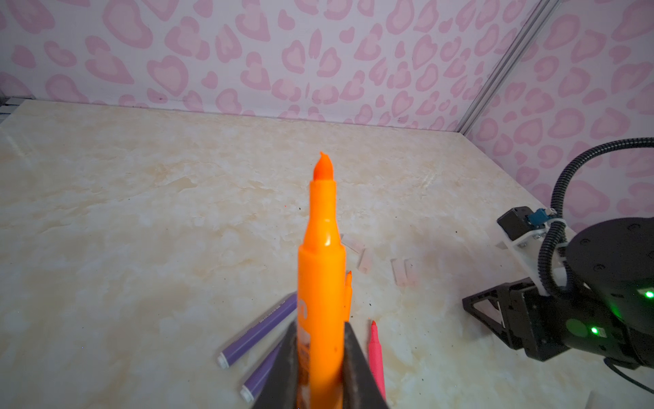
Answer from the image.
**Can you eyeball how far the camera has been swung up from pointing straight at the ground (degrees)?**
47

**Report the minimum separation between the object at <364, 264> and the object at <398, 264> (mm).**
33

